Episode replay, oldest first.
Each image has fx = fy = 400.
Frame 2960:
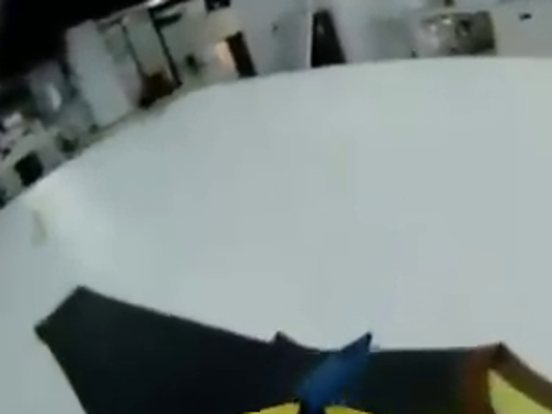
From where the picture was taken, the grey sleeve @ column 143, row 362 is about 29.7 centimeters away.
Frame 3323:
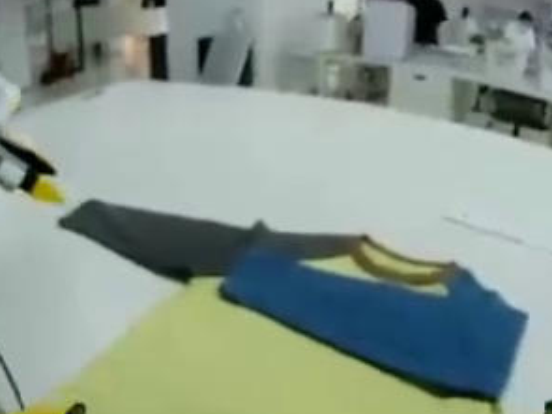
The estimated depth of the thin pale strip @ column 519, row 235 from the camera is 52.0 centimeters.
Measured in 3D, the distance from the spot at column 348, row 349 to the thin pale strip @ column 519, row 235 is 36.3 centimeters.
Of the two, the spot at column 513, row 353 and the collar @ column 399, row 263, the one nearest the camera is the spot at column 513, row 353.
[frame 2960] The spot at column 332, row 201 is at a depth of 42.5 centimeters.
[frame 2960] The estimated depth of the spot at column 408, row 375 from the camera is 20.5 centimeters.
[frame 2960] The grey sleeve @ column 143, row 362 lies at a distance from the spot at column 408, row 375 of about 21.1 centimeters.
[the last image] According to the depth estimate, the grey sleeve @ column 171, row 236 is 52.5 centimeters from the camera.
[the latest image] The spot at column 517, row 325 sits 34.8 centimeters from the camera.
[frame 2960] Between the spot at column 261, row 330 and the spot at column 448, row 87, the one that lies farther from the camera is the spot at column 448, row 87.
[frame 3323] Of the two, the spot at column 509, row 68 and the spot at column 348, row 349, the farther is the spot at column 509, row 68.
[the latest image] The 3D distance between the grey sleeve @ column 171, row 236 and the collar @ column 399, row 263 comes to 30.0 centimeters.
